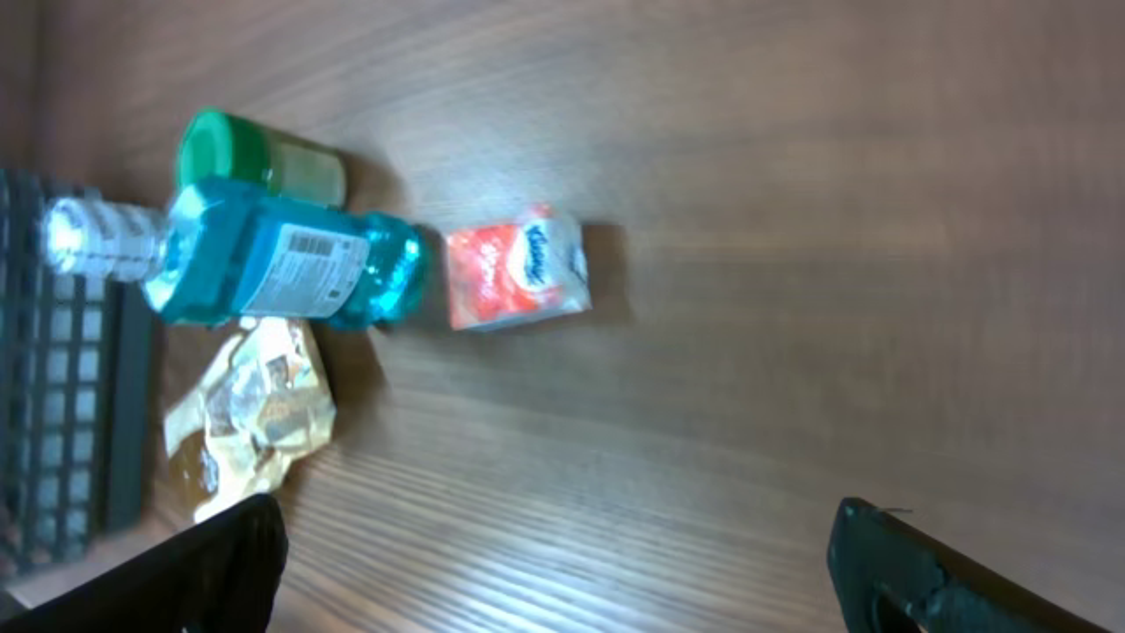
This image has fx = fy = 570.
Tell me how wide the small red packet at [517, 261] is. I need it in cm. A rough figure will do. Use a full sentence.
To fit around the small red packet at [517, 261], the fingers should spread 5cm.
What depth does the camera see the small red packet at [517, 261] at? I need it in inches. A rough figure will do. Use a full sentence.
The camera sees the small red packet at [517, 261] at a depth of 11in.
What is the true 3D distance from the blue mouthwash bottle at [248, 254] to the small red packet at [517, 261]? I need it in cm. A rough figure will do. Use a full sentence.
distance from the blue mouthwash bottle at [248, 254] to the small red packet at [517, 261] is roughly 13cm
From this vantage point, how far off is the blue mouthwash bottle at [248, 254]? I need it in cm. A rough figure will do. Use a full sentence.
From the lens, the blue mouthwash bottle at [248, 254] is about 28cm away.
